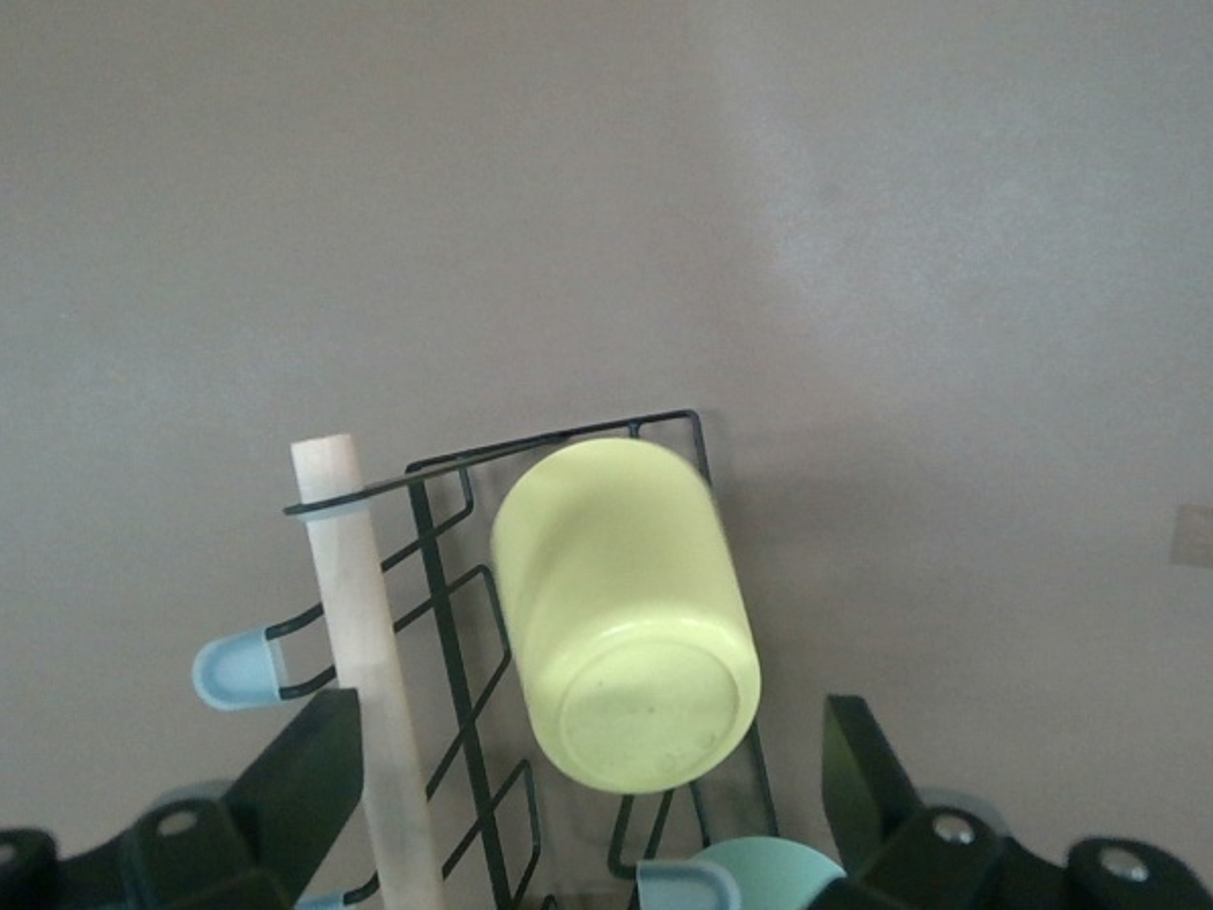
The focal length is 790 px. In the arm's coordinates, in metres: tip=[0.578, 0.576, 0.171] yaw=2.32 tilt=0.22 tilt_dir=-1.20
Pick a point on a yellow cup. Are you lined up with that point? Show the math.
Yellow cup: at (628, 616)
Going straight down, the gripper lands at: (615, 687)
Gap right in the image ≈ 0.003 m
Gap up in the image ≈ 0.016 m
Image right, in the arm's axes = (cos(yaw), sin(yaw)) = (cos(2.32), sin(2.32)) = (-0.681, 0.732)
Image up, in the arm's axes = (-sin(yaw), cos(yaw)) = (-0.732, -0.681)
Move = gap right × image right + gap up × image up = 0.003 × (-0.681, 0.732) + 0.016 × (-0.732, -0.681) = (-0.014, -0.009) m
Goal = tip + move = (0.578, 0.576) + (-0.014, -0.009) = (0.564, 0.567) m
Distance to move = √((-0.014)² + (-0.009)²) = 0.017 m
Lined up (within 0.02 m)? 0.017 < 0.02, so yes
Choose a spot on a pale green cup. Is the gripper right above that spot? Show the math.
Pale green cup: at (787, 876)
Going straight down, the gripper lands at: (615, 687)
Gap right in the image ≈ 0.037 m
Gap up in the image ≈ -0.082 m
Image right, in the arm's axes = (cos(yaw), sin(yaw)) = (cos(2.32), sin(2.32)) = (-0.681, 0.732)
Image up, in the arm's axes = (-sin(yaw), cos(yaw)) = (-0.732, -0.681)
Move = gap right × image right + gap up × image up = 0.037 × (-0.681, 0.732) + (-0.082) × (-0.732, -0.681) = (0.035, 0.083) m
Goal = tip + move = (0.578, 0.576) + (0.035, 0.083) = (0.613, 0.659) m
Distance to move = √(0.035² + 0.083²) = 0.090 m
Lined up (within 0.02 m)? 0.090 ≥ 0.02, so no
